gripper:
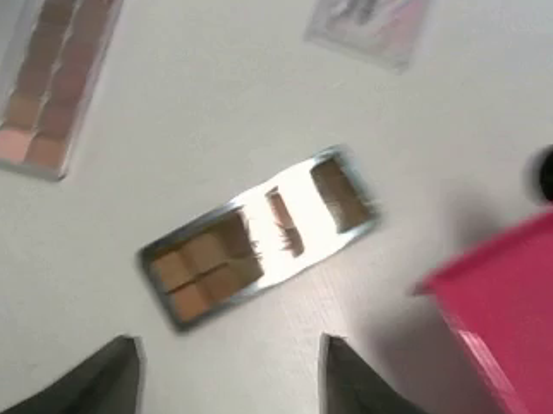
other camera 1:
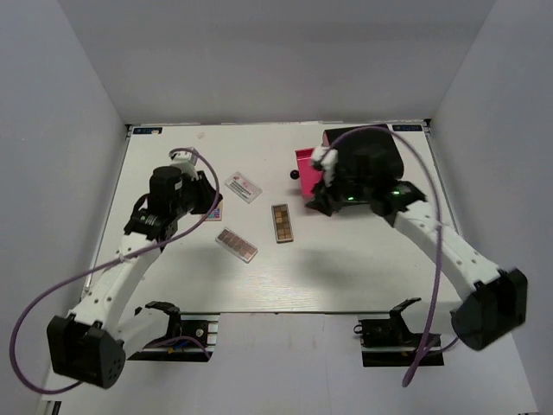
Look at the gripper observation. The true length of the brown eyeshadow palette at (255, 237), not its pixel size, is 13.1 centimetres.
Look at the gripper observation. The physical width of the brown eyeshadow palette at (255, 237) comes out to 5.5 centimetres.
